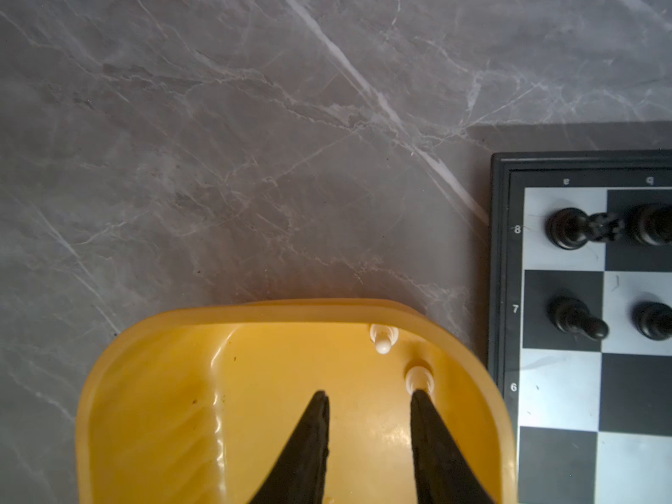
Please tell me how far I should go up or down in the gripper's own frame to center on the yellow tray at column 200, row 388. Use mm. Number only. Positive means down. 54
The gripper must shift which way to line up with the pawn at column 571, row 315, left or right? right
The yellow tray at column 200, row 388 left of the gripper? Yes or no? Yes.
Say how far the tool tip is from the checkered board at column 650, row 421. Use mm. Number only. 137
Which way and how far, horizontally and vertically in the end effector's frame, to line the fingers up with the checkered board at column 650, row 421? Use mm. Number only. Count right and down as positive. 130, 39
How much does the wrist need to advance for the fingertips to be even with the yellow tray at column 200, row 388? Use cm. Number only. 5.1
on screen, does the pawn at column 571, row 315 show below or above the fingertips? Above.
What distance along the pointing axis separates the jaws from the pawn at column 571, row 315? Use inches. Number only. 1.4
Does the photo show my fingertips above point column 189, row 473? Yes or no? Yes.
